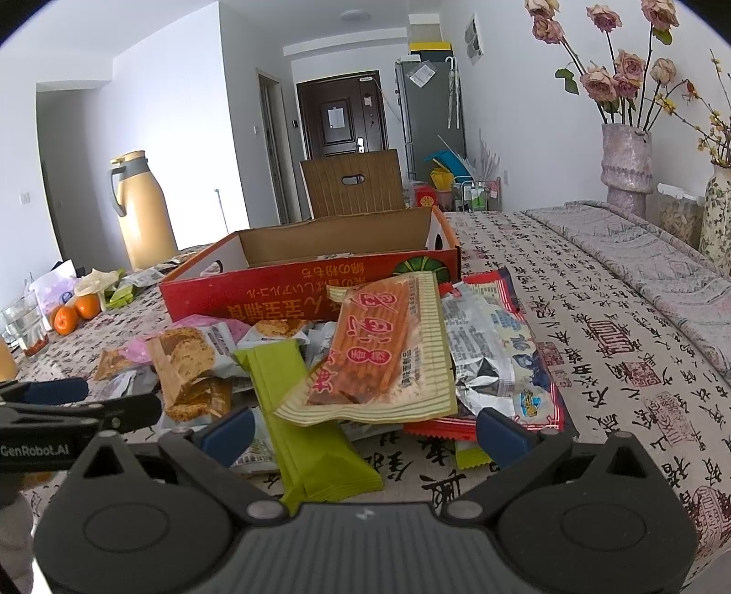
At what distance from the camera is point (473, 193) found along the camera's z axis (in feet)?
6.317

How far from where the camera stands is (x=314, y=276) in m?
0.312

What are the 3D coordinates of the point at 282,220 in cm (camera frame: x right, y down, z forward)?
(-94.7, -122.9, 362.2)

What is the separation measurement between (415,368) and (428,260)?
0.142 meters

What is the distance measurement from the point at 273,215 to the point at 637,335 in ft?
11.724

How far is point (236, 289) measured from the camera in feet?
1.070

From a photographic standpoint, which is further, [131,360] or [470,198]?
[470,198]

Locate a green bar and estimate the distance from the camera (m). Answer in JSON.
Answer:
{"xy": [316, 455], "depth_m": 0.166}

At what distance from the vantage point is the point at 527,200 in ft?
4.917

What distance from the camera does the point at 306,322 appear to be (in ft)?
1.071

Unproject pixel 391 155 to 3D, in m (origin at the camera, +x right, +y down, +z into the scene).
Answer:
(0.100, -0.709, 1.255)

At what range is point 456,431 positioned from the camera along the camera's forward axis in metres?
0.157

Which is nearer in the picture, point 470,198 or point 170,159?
point 470,198

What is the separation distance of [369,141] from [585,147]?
4.034m

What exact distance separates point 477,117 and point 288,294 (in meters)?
2.550

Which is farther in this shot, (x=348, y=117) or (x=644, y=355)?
(x=348, y=117)

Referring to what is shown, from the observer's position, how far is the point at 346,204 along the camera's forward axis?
1273 mm

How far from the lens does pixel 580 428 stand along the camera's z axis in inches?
7.13
